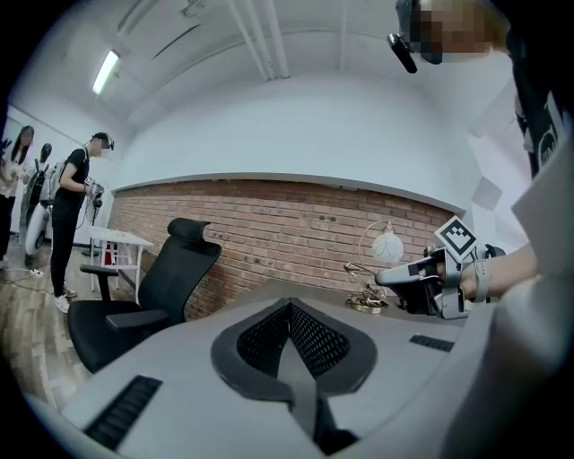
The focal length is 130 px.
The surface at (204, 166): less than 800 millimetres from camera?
Nope
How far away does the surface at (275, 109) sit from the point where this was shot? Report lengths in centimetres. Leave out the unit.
97.4
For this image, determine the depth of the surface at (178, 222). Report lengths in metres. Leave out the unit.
0.804
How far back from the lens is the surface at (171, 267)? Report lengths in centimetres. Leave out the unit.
70.6
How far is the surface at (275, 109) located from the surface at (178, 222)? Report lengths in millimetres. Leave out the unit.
1230
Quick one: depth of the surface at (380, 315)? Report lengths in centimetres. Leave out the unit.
45.5
